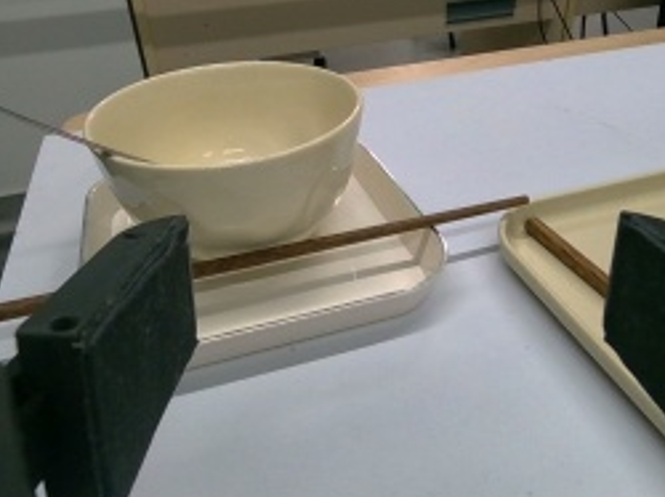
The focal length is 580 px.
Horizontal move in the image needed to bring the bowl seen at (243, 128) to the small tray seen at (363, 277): right.
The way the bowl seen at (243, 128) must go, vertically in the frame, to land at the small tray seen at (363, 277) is down.
